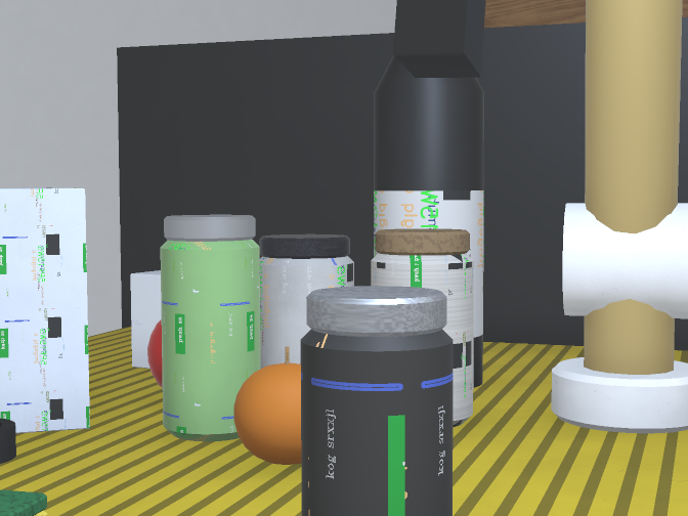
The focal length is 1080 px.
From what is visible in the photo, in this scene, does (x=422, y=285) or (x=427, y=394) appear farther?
(x=422, y=285)

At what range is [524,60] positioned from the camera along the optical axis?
106.6 cm

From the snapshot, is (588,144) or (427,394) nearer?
(427,394)

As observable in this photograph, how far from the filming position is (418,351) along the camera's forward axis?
423 mm

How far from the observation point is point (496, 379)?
0.888 meters

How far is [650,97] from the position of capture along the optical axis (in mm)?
680

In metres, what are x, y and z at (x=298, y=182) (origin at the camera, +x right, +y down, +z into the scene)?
(-0.049, -0.080, 1.151)

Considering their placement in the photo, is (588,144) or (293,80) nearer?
(588,144)

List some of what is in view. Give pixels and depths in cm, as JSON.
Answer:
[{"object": "jar", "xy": [377, 402], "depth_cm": 42.1}, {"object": "box", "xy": [41, 308], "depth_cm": 69.7}]

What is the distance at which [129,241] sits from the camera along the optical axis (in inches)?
48.10

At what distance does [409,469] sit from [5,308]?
36.3 centimetres

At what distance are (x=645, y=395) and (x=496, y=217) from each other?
1.373 feet

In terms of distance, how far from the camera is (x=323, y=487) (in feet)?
1.419

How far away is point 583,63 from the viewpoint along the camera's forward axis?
1049 mm

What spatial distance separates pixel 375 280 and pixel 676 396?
207mm

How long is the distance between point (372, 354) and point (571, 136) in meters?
0.689

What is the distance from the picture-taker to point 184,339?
2.188 ft

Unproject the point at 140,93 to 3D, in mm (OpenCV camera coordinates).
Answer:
(-227, -184, 1205)
